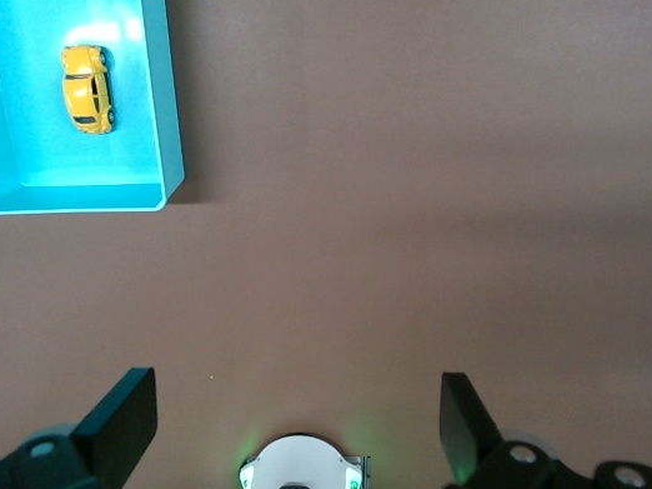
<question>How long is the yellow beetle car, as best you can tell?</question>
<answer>102 millimeters</answer>
